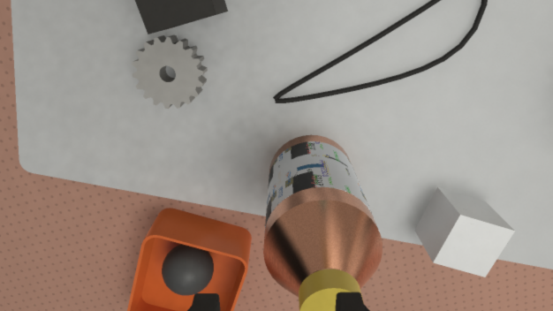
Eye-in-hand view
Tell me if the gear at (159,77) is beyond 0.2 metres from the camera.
yes
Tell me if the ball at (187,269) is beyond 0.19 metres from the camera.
yes
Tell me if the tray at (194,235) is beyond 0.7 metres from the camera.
no
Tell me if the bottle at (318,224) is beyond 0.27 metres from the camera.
no
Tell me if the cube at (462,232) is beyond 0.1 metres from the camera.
yes
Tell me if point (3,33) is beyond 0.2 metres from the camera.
yes
